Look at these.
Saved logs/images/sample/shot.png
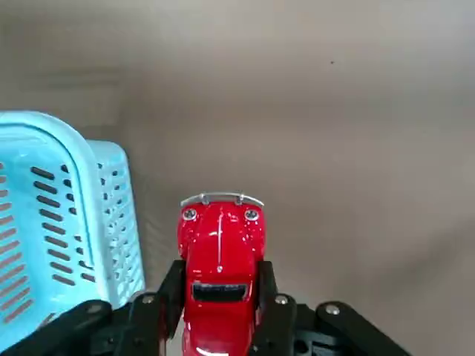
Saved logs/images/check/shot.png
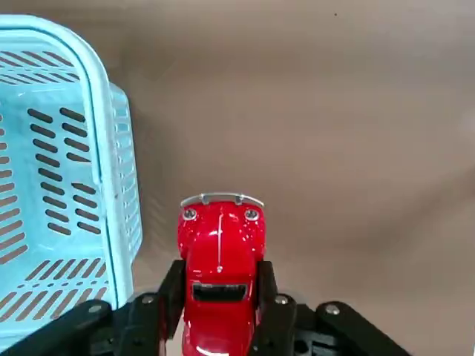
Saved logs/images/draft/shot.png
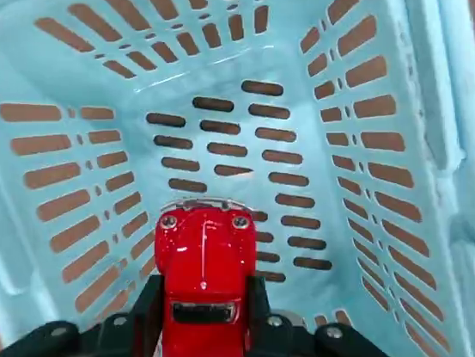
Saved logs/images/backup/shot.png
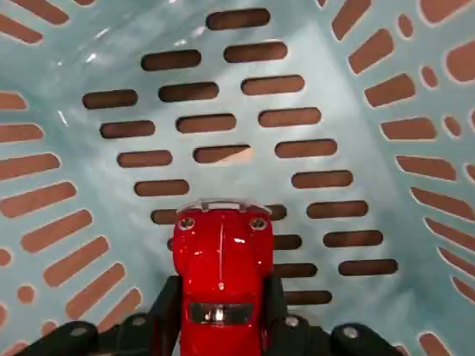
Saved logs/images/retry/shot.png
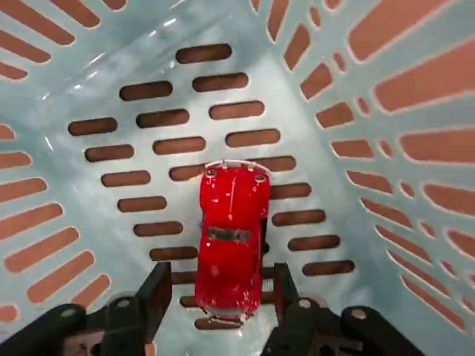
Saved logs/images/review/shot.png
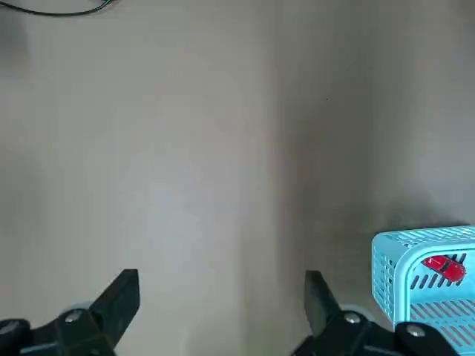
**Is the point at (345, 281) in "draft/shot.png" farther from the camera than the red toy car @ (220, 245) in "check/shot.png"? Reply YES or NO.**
YES

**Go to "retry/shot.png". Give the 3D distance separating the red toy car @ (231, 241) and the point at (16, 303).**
11.0 cm

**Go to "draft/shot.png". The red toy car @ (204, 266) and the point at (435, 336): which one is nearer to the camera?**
the red toy car @ (204, 266)

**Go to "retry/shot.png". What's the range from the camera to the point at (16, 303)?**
13.9 cm

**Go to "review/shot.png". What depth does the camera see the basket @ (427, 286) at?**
67.7 cm

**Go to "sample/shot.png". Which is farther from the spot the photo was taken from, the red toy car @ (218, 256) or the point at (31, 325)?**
the point at (31, 325)

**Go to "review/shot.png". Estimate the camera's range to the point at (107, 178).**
62.8 cm

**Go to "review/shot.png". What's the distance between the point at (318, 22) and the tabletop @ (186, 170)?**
41.4 cm

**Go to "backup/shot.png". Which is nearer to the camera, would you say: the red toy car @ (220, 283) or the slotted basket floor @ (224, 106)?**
the red toy car

